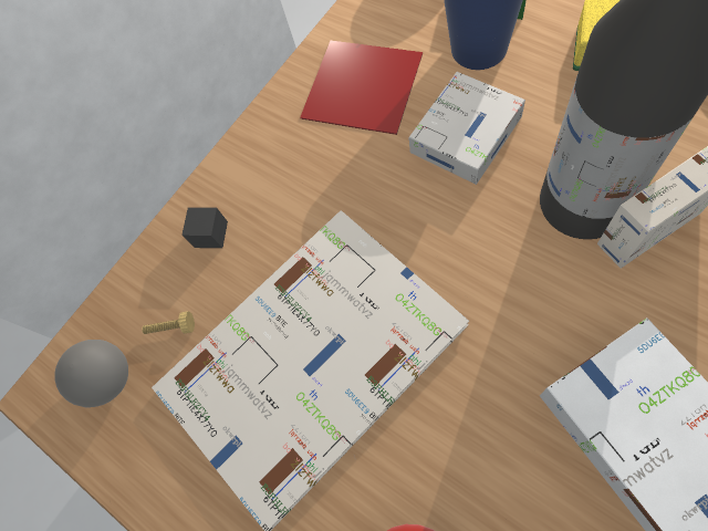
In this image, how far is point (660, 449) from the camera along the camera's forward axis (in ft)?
1.245

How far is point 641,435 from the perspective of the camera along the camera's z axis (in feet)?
1.262

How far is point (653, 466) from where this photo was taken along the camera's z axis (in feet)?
1.235

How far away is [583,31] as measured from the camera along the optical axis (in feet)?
1.707

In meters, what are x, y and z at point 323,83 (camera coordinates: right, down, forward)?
(-0.032, -0.192, 0.587)

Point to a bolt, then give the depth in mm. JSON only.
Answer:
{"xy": [181, 323], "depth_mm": 489}

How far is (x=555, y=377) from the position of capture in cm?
44.2

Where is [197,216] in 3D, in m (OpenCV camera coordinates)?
(-0.145, -0.046, 0.516)

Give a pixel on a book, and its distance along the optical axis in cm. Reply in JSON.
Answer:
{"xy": [308, 366], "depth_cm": 46.4}

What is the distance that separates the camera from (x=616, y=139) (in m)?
0.353

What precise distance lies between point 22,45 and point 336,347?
59.3cm

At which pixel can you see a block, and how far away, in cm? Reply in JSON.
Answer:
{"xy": [205, 228], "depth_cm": 51.0}

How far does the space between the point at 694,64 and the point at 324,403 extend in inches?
13.27

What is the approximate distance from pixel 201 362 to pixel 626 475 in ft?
1.106

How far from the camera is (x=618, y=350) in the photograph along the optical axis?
40.8 cm

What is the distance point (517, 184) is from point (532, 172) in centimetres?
1.9

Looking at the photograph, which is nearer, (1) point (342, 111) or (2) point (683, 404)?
(2) point (683, 404)

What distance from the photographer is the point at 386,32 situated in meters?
0.604

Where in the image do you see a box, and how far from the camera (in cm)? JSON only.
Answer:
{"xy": [466, 126], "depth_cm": 51.2}

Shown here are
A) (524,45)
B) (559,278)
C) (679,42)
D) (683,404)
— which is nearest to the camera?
(679,42)

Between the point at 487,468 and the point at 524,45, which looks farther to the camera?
the point at 524,45
